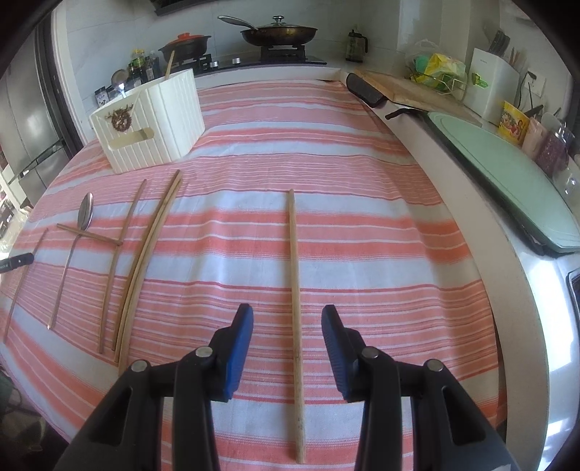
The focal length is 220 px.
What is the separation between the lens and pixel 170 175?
0.857 ft

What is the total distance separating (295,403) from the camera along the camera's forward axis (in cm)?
11.5

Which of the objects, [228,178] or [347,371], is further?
[228,178]

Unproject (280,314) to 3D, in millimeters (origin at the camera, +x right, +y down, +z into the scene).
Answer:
(-4, 45, 153)

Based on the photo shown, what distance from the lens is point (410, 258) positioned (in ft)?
0.566

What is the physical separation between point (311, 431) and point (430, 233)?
0.666 feet

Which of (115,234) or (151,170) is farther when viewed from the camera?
(151,170)

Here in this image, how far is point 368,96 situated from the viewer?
1.174 ft

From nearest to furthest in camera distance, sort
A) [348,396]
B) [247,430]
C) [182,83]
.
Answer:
[348,396]
[247,430]
[182,83]

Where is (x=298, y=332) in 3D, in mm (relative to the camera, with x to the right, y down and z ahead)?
(9, 56, 144)

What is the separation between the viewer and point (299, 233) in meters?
0.194

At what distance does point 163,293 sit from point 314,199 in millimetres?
165

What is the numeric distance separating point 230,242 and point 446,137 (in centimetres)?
26.0

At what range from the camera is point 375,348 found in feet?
0.252

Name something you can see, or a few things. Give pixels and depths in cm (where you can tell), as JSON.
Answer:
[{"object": "stove", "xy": [282, 59], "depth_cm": 62.7}, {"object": "green board", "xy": [506, 180]}, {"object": "cream ribbed utensil holder", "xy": [152, 123], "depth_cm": 22.2}, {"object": "metal spoon", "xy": [85, 214]}]

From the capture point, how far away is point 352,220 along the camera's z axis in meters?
0.201

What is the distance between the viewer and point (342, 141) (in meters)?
0.294
